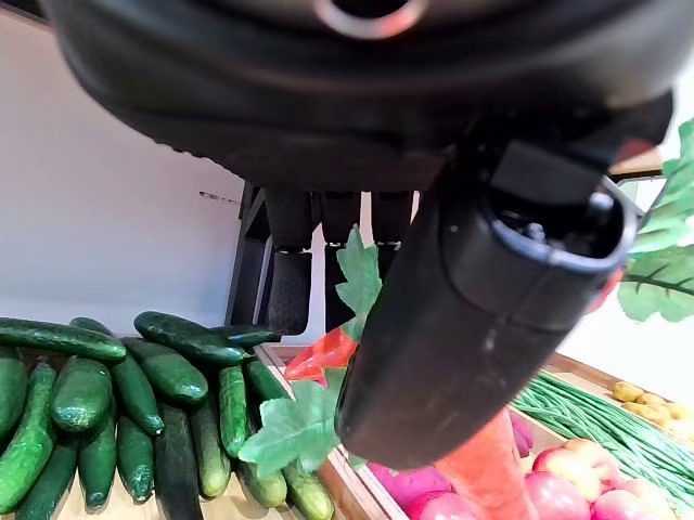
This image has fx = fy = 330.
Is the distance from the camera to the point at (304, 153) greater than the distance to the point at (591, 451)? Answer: no
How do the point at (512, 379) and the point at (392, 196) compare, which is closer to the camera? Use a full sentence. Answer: Looking at the point at (512, 379) and the point at (392, 196), the camera sits closer to the point at (512, 379).
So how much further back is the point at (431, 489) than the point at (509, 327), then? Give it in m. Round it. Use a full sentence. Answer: Along the optical axis, the point at (431, 489) is offset behind the point at (509, 327) by 0.25 m.
